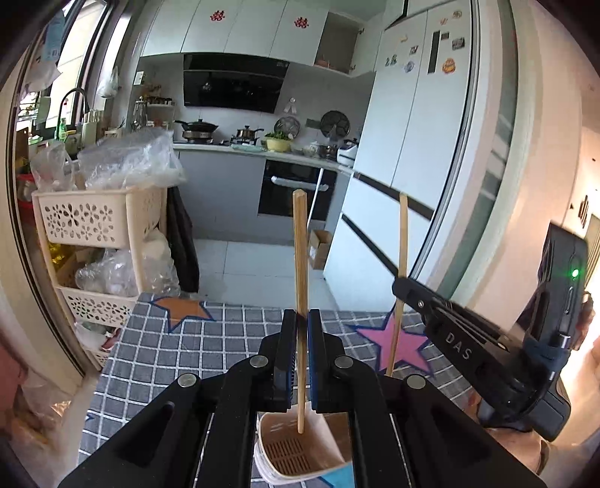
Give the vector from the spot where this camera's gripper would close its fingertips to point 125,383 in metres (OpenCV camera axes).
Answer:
(-0.294, 0.175, 0.124)

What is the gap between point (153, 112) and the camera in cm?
145.1

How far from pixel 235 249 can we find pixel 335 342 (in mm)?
1828

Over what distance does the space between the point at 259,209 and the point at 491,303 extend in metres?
1.68

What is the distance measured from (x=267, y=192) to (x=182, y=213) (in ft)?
3.84

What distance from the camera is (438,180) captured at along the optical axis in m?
0.69

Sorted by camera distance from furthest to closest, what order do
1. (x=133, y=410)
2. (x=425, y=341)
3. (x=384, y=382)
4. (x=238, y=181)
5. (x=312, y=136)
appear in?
(x=312, y=136)
(x=238, y=181)
(x=425, y=341)
(x=133, y=410)
(x=384, y=382)

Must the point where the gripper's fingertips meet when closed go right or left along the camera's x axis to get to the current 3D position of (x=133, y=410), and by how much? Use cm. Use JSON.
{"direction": "left", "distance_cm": 25.9}

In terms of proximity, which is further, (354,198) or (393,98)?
(354,198)

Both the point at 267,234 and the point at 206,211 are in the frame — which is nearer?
the point at 206,211

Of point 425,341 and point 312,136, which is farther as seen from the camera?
point 312,136

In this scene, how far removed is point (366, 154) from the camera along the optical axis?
1193 mm

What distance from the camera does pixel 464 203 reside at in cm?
45.0

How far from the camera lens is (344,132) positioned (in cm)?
213.3

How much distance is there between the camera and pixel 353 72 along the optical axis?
1.48 meters

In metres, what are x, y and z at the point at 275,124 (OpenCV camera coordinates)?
(-0.263, -1.259, 1.942)

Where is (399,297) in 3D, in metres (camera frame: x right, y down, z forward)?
(0.083, 0.035, 0.185)

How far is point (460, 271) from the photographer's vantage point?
59.9 centimetres

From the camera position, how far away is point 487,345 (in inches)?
3.37

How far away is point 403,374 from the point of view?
403 mm

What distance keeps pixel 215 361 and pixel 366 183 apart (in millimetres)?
1139

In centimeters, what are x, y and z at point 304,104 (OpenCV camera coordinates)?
(1.6, -148.2, 191.1)

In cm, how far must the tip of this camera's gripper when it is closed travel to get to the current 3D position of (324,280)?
156.3

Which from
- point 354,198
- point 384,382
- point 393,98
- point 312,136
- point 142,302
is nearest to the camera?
point 384,382

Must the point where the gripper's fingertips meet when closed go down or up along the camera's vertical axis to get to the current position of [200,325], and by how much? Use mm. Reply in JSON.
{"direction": "down", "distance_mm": 102}

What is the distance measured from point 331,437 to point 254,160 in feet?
5.72

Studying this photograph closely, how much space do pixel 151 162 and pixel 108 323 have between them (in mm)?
498
